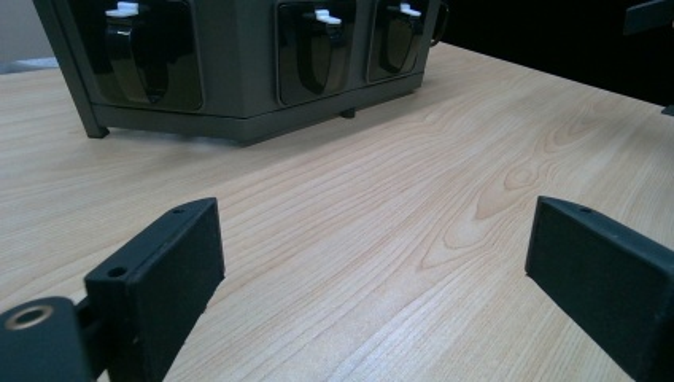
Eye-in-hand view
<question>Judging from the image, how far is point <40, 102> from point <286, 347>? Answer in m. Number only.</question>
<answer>0.380</answer>
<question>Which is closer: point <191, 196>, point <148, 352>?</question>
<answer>point <148, 352></answer>
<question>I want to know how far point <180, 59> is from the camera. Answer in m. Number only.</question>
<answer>0.259</answer>
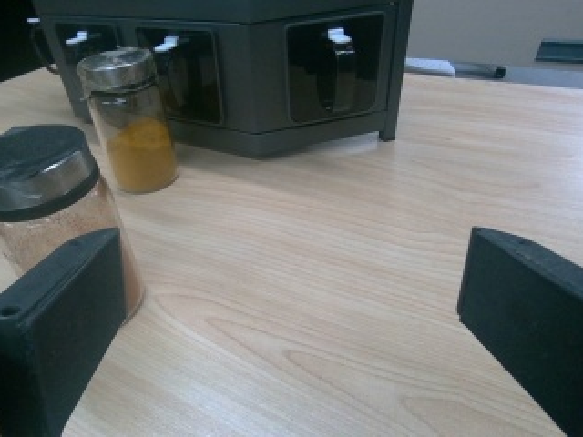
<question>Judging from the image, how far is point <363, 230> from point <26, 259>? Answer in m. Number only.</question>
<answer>0.213</answer>
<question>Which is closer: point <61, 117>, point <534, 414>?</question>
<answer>point <534, 414></answer>
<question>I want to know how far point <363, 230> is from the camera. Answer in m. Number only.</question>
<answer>0.294</answer>
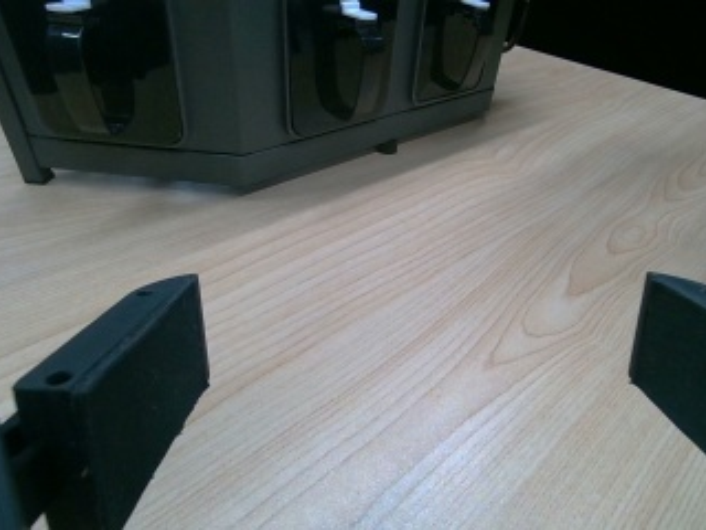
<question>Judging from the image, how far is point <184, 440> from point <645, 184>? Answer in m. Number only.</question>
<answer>0.365</answer>
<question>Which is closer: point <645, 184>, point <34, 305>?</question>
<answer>point <34, 305></answer>
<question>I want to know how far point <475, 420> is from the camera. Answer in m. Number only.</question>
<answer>0.185</answer>
